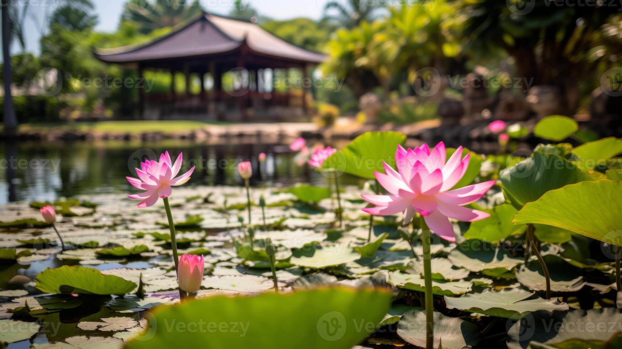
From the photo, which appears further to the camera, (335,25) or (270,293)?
(335,25)

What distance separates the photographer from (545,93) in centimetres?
973

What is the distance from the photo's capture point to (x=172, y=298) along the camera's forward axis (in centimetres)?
131

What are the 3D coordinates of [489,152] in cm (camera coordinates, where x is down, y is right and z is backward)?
(-35, 293, -688)

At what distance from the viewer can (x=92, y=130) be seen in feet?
43.0

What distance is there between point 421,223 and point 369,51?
19.2 m

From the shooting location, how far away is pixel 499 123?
162 inches

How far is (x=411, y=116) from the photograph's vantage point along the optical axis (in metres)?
14.6

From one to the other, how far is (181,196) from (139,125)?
11800mm

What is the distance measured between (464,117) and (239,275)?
1221 cm

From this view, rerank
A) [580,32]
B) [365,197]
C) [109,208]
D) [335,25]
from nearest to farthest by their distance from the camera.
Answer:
[365,197] < [109,208] < [580,32] < [335,25]

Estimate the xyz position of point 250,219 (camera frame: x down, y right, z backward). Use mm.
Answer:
(256, -344, -2398)

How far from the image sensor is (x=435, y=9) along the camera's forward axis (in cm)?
1464

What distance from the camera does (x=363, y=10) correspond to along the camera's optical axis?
94.0 ft

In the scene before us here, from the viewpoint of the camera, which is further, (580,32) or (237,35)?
(237,35)

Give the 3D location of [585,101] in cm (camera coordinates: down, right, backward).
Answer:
(-210, 795, -1212)

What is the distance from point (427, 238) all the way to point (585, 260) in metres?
0.92

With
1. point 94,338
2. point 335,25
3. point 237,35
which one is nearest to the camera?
point 94,338

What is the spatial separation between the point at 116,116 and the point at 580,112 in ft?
61.5

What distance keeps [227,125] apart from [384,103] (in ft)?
20.4

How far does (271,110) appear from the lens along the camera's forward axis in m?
16.7

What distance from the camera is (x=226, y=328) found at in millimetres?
517

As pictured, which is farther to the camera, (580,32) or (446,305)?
(580,32)
